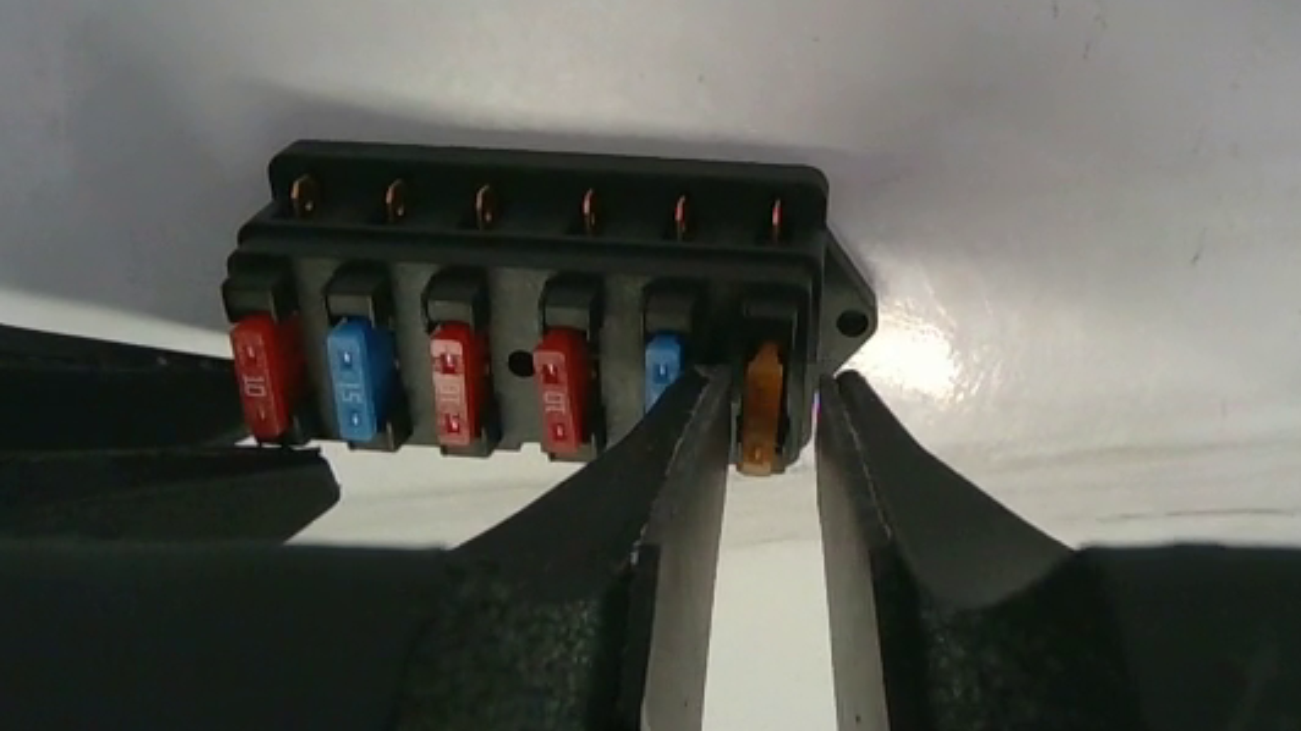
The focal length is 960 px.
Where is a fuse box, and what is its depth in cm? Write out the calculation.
Pixel: (480, 301)
Opposite edges: (223, 290), (873, 324)
Size in pixels = √((873 - 223)² + (324 - 290)²) = 651 px
True size ≈ 10.2 cm
Distance from the camera = focal length · true size / size in pixels = 960 · 10.2 / 651 = 15.0 cm
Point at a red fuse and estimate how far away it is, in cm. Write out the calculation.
Pixel: (270, 350)
Opposite edges: (263, 313), (277, 439)
Size in pixels = √((277 - 263)² + (439 - 313)²) = 127 px
True size ≈ 2.0 cm
Distance from the camera = focal length · true size / size in pixels = 960 · 2.0 / 127 = 15.1 cm
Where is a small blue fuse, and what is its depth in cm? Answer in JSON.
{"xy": [360, 353], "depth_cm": 14.1}
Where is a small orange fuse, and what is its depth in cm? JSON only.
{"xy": [764, 375], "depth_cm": 14.4}
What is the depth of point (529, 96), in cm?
16.1
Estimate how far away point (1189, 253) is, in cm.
17.0
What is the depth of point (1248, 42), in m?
0.153
